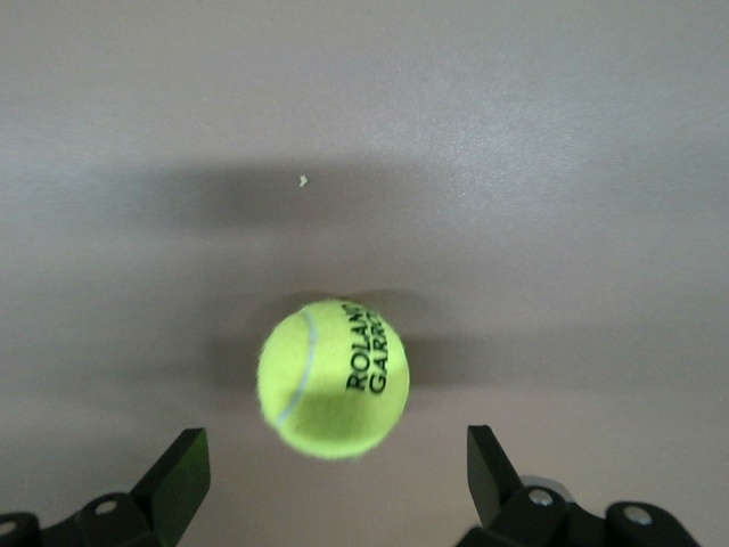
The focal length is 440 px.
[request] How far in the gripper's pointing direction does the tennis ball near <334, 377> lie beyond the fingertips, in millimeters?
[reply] It's 6 mm.
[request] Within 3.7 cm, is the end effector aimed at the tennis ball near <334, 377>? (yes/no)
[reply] Yes
